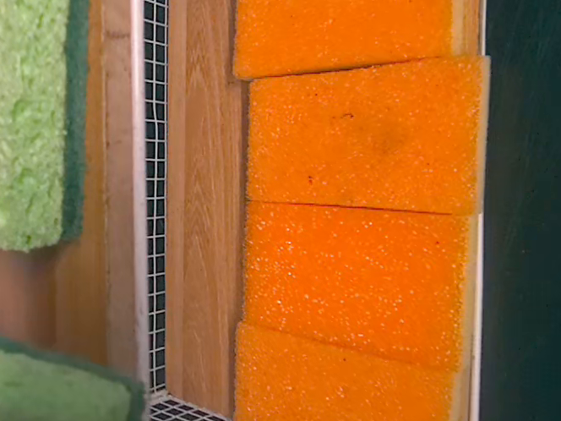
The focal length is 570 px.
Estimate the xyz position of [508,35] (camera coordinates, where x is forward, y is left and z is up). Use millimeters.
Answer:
(325, -100, 78)

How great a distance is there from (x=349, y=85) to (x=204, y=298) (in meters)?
0.166

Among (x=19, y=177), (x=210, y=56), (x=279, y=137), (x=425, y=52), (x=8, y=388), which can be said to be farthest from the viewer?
(x=210, y=56)

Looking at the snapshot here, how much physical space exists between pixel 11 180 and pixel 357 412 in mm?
260

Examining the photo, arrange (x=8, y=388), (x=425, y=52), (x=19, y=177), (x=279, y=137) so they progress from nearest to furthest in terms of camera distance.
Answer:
(x=8, y=388), (x=19, y=177), (x=425, y=52), (x=279, y=137)

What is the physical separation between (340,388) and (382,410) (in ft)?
0.072

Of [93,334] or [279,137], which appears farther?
[279,137]

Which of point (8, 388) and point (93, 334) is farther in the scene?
point (93, 334)

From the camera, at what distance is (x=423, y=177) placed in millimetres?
309

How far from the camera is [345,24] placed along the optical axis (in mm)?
323

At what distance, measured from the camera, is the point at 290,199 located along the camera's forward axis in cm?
34.2

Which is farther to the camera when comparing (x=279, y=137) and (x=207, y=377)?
(x=207, y=377)

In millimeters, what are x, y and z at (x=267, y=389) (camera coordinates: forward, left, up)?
(354, 11, -98)

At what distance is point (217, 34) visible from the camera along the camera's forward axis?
1.276 feet

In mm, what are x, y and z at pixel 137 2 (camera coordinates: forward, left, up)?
(121, 31, 42)

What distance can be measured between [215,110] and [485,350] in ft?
0.642

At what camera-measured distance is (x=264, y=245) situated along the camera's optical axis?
35.2 centimetres

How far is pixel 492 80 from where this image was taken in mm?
328

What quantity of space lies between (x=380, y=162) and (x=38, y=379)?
0.811 feet

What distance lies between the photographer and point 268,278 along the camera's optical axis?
35.2cm

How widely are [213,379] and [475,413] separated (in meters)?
0.151

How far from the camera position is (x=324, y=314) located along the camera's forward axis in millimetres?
336

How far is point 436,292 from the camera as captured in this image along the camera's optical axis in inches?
12.19
